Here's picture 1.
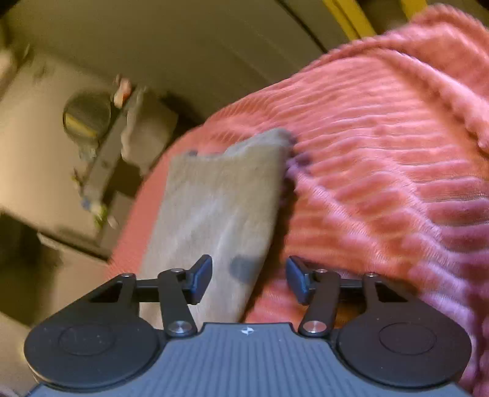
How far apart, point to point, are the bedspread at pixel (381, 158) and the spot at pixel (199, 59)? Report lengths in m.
Approx. 1.237 m.

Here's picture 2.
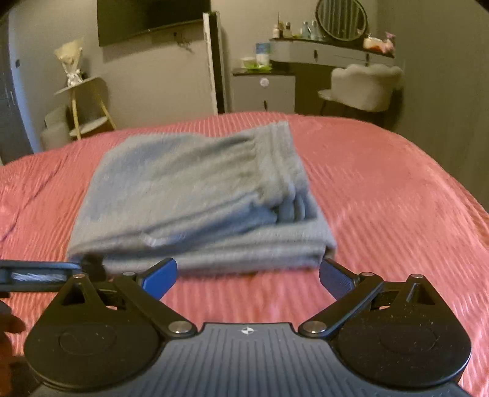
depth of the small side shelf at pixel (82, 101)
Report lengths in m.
Approx. 1.495 m.

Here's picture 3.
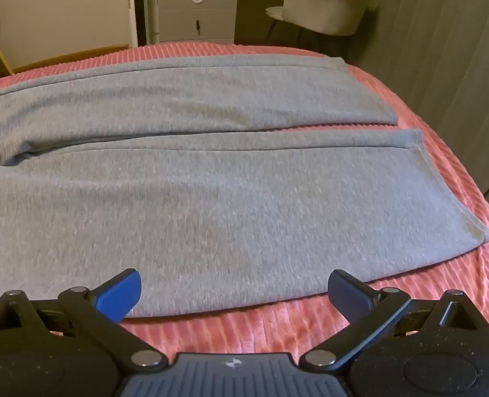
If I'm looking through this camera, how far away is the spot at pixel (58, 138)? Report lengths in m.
Approx. 0.308 m.

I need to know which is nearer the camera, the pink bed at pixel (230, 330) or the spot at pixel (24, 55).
The pink bed at pixel (230, 330).

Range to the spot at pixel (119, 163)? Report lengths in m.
Approx. 0.290 m.

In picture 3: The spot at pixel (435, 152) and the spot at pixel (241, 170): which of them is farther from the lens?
The spot at pixel (435, 152).

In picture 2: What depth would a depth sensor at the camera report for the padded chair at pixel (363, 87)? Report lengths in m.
Approx. 1.058 m.

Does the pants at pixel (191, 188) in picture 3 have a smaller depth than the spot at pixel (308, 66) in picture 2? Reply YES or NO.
YES.

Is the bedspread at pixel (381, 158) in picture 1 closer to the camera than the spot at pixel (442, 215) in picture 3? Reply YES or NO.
YES.

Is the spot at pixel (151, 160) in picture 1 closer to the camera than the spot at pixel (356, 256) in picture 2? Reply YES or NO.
NO.

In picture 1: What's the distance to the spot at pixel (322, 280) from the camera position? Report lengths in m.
Approx. 0.086 m.

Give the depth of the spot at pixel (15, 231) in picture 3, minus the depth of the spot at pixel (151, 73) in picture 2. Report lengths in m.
-1.301 m.

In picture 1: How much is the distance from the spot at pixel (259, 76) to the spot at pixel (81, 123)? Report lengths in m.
Approx. 1.488 m.

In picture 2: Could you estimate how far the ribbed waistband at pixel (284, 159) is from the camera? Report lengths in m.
Approx. 0.257 m.

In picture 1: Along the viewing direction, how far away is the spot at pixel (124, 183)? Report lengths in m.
Approx. 1.411 m.

